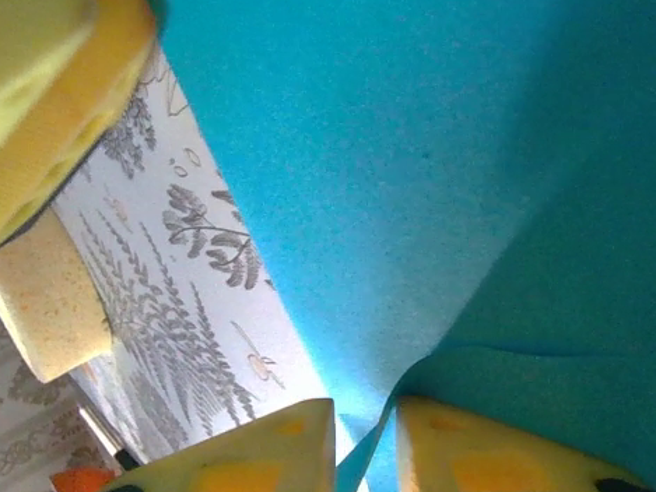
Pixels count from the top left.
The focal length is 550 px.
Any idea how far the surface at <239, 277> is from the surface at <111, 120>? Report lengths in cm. 4.4 cm
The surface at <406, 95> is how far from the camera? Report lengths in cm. 6.4 cm
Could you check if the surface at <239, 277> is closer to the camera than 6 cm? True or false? False
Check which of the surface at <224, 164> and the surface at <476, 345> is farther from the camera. The surface at <224, 164>
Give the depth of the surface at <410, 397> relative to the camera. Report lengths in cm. 8.8 cm
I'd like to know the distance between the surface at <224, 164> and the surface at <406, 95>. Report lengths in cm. 5.4 cm
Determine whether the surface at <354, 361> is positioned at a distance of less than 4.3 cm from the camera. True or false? False
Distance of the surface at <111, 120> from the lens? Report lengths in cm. 11.4 cm
